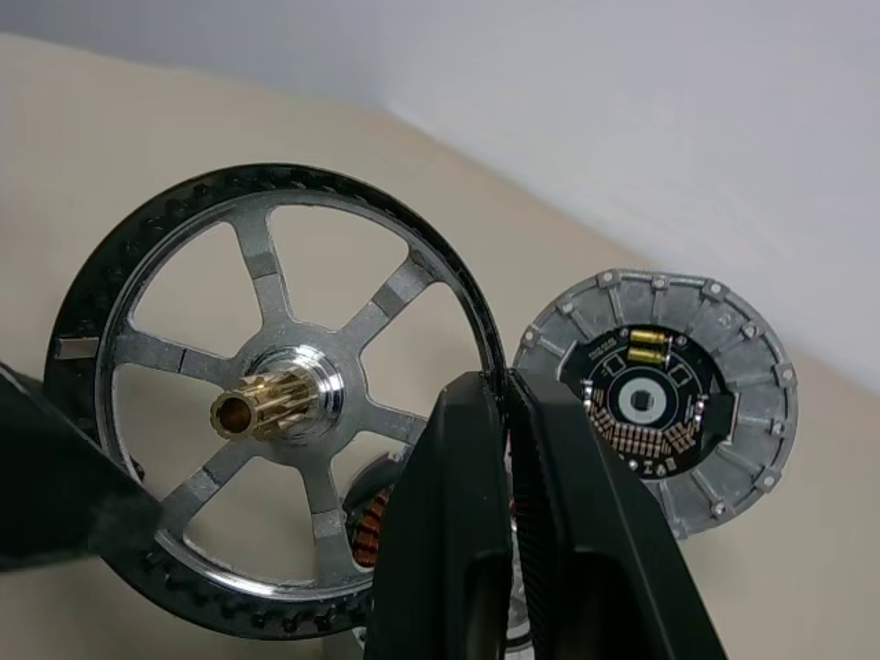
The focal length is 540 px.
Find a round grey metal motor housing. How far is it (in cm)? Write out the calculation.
Position in the image: (679, 310)
Edge pixels: (582, 282), (774, 486)
Apparent span = √((774 - 582)² + (486 - 282)²) = 280 px
Physical span ≈ 8.8 cm
Distance = focal length · physical span / apparent span = 540 · 8.8 / 280 = 17.0 cm
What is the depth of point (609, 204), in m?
0.624
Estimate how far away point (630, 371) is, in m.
0.189
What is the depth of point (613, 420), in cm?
19.1
